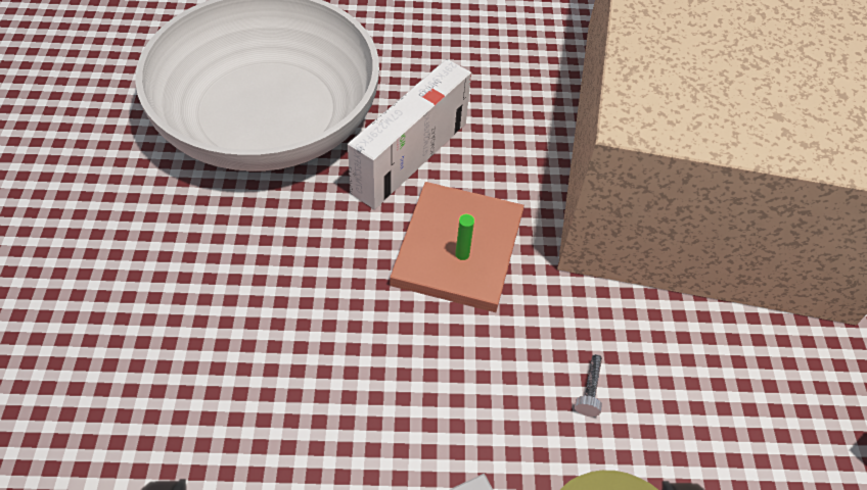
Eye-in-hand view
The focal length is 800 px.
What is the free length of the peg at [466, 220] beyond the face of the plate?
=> about 29 millimetres
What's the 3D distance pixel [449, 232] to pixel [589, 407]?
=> about 115 millimetres
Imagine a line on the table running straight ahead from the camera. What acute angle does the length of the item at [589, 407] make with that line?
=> about 12 deg
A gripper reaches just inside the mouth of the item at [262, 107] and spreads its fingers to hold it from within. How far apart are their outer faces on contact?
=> about 124 millimetres
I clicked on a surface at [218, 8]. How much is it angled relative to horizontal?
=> about 85 deg
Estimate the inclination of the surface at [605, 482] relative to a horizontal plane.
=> about 0 deg
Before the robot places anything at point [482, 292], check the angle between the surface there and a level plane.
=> about 0 deg
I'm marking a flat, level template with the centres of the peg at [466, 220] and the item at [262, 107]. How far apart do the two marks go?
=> about 151 millimetres
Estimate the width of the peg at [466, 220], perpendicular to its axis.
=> about 7 millimetres
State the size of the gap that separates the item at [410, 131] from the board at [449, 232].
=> about 12 millimetres
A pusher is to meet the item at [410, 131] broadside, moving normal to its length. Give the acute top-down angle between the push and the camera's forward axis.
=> about 53 deg
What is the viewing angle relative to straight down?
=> about 36 deg
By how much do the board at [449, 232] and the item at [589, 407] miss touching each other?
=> about 51 millimetres
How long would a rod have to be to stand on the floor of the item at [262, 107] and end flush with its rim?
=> about 33 millimetres
